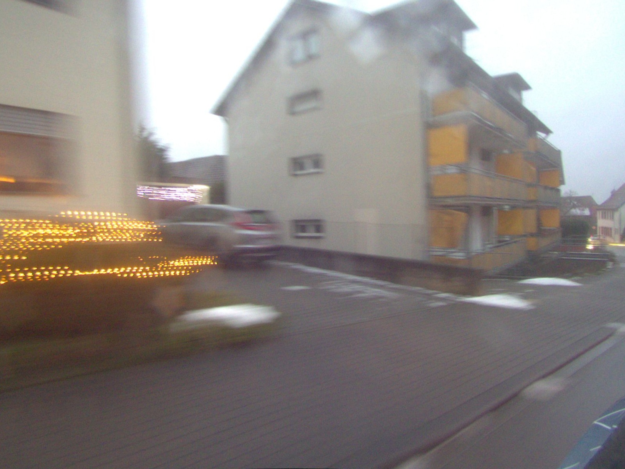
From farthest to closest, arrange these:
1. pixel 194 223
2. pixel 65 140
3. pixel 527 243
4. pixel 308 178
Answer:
pixel 527 243
pixel 308 178
pixel 194 223
pixel 65 140

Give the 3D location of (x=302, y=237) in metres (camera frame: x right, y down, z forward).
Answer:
(-0.44, 0.12, 18.05)

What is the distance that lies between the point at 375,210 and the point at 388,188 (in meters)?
0.97

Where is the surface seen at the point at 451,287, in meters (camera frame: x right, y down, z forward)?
(3.05, 1.12, 8.66)

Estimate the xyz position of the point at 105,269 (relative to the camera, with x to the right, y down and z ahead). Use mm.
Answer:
(-1987, 324, 3636)

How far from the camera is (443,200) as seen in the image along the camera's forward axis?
1418cm

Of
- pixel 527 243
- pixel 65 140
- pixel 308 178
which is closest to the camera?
pixel 65 140

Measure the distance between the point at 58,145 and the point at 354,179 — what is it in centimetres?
1164

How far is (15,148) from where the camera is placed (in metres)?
5.74

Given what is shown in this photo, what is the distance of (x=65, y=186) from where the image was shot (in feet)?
19.9

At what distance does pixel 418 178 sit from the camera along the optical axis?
47.0ft

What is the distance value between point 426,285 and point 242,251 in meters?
4.48

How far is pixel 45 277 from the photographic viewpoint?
3.27m

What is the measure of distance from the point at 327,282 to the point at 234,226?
288cm

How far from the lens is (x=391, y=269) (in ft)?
31.5

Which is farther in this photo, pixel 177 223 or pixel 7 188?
pixel 177 223

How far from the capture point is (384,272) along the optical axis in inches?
385

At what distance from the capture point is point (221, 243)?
10077 millimetres

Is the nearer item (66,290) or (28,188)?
(66,290)

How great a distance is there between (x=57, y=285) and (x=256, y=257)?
24.6ft

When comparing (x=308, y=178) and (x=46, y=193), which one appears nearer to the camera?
(x=46, y=193)

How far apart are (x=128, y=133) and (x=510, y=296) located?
8109mm

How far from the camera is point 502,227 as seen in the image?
69.7 feet
